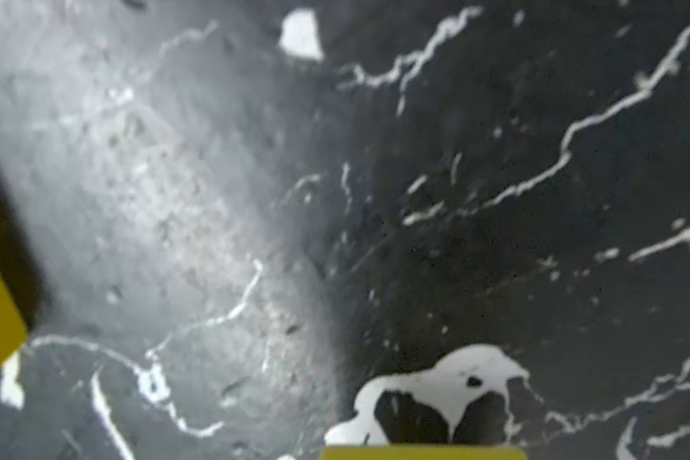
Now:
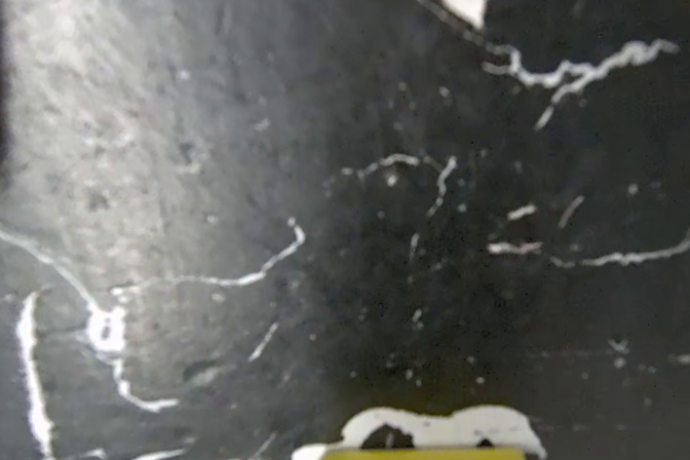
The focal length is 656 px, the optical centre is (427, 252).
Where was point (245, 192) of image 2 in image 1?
[207, 247]
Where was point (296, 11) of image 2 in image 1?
[188, 104]
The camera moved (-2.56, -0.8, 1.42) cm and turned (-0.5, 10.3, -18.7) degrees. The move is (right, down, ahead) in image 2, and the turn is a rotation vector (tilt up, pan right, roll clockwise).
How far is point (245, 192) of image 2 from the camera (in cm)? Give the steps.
Match in image 1: (207, 247)
Lens distortion: small
Corrected for the turn = (207, 247) rotated by (0.5, -10.3, 18.7) degrees = (84, 145)
Shift in x = 84 - 245 = -161 px
Pixels from centre = 84 - 427 = -343 px
Depth = (focal length · move right - pixels from centre · move ahead) / shift = (656 · (-2.56) - (-343) · 1.42) / (-161) = (-1679.36 - (-487.06)) / (-161) = -1192.3 / (-161) = 7.4 cm
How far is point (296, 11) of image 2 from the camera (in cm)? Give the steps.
Match in image 1: (188, 104)
Lens distortion: small, but non-square pixels can throw off triangulation
Depth ≈ 6.6 cm
